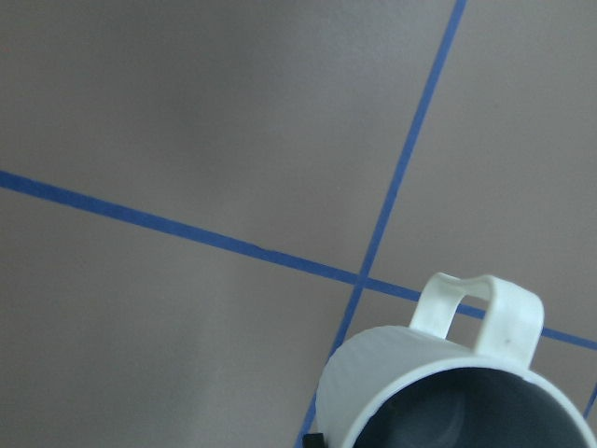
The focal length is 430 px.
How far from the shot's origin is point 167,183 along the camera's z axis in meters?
0.30

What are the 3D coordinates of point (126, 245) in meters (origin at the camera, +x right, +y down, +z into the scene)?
(-0.120, 0.013, 0.301)

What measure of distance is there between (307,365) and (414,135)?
21.7cm

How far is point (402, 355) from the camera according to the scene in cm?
19.1

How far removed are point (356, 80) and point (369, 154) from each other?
0.192ft

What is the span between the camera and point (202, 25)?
0.945 ft

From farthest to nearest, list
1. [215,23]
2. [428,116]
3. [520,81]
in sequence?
[520,81], [428,116], [215,23]

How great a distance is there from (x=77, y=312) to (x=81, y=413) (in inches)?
3.11

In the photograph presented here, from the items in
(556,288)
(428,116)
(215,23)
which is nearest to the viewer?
(215,23)

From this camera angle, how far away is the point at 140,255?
12.03 inches

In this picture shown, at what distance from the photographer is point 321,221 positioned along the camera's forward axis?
35.2cm

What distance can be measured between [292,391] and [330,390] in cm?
20.1

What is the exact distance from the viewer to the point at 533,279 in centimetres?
45.8

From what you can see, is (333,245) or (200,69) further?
(333,245)

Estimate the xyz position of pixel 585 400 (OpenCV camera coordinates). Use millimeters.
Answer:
(361, 220, 543)

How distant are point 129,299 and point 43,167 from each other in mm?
104

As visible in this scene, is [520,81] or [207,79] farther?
[520,81]

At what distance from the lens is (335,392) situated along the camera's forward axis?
0.616 ft

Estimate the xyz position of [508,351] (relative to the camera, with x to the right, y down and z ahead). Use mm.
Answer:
(91, 54, 188)

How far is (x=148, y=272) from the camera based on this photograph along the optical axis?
31.0 cm

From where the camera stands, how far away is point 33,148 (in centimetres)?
26.8

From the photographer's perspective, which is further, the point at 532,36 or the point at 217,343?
the point at 532,36

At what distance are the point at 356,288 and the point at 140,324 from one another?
0.585ft
